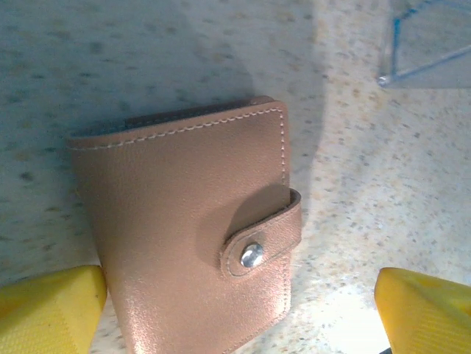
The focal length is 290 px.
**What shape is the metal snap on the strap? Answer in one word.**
Round

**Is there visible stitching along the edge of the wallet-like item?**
Yes, a line of light stitching runs along its edge.

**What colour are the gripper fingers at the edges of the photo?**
The gripper fingers are yellow.

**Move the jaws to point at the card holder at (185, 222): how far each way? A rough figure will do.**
Left: 0.02 m and up: 0.02 m.

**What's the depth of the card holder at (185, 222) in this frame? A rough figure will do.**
0.09 m.

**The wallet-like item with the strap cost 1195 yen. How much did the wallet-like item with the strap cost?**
1195 yen

